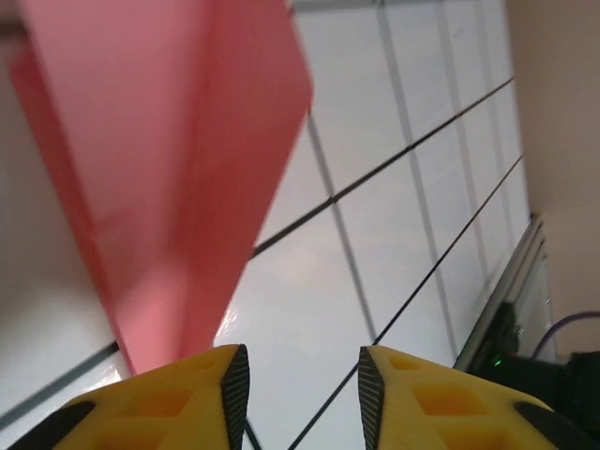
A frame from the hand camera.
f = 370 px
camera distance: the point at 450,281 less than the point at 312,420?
No.
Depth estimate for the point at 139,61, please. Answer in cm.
About 13.1 cm from the camera.
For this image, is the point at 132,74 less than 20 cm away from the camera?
Yes.
